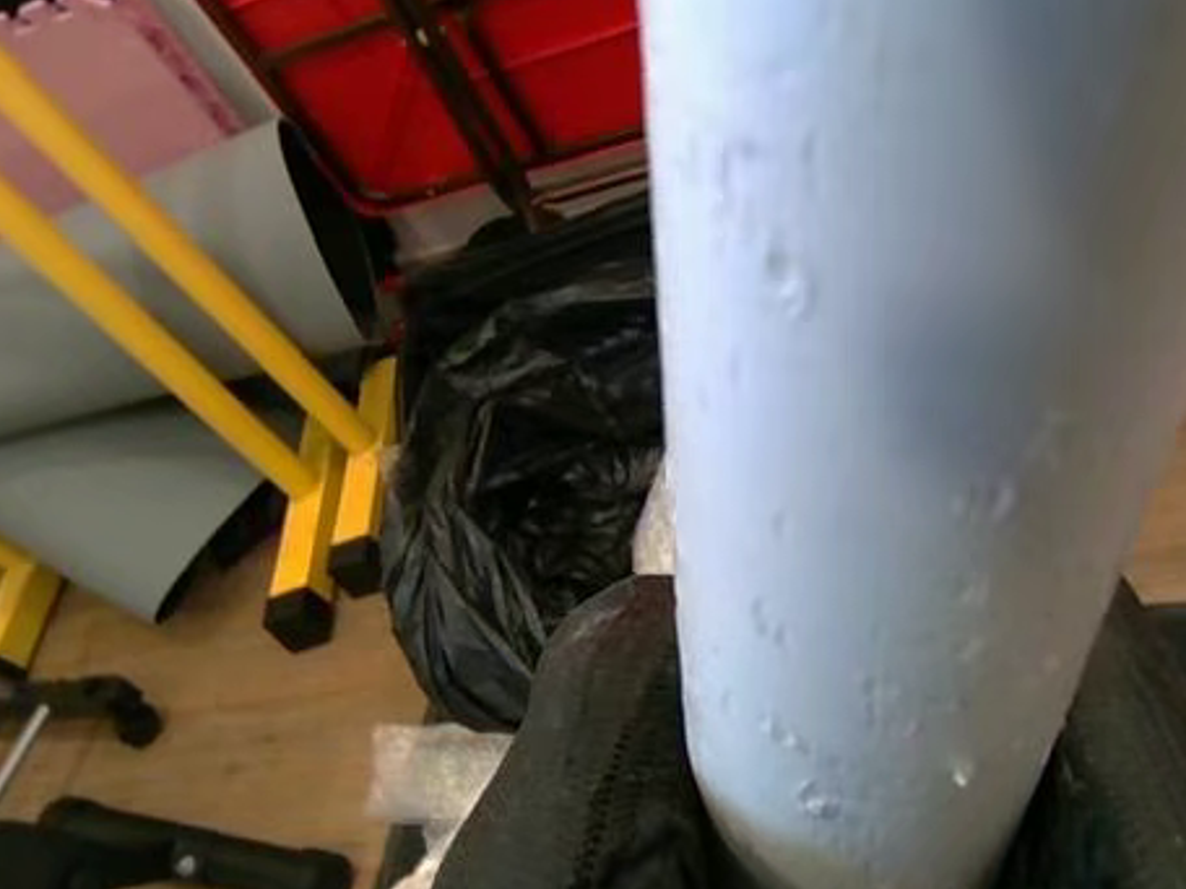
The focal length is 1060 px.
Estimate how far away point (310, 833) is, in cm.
93.6
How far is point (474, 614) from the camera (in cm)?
74.4
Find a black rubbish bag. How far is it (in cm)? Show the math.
Pixel: (529, 456)
Edges: (497, 727), (547, 262)
Apparent span = √((547 − 497)² + (727 − 262)²) = 468 px
True span ≈ 37.2 cm
Distance = focal length × true span / apparent span = 1060 × 37.2 / 468 = 84.3 cm
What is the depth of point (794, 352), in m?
0.054
